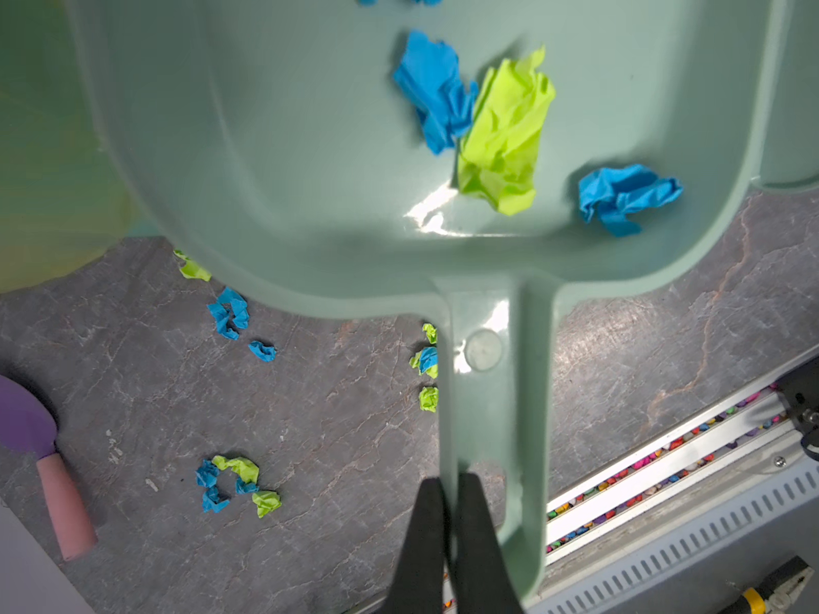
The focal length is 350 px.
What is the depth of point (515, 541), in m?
0.096
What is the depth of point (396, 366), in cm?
34.0
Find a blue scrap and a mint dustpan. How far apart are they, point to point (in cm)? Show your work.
Blue scrap: pixel (618, 193), depth ≈ 10.6 cm
Mint dustpan: pixel (256, 120), depth ≈ 8.2 cm
Offset in the image plane ≈ 9.8 cm
Depth offset = 10.6 - 8.2 = 2.4 cm
Distance = √(offset in the image plane² + depth offset²) = √(9.8² + 2.4²) = 10.1 cm
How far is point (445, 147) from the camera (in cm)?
9.3
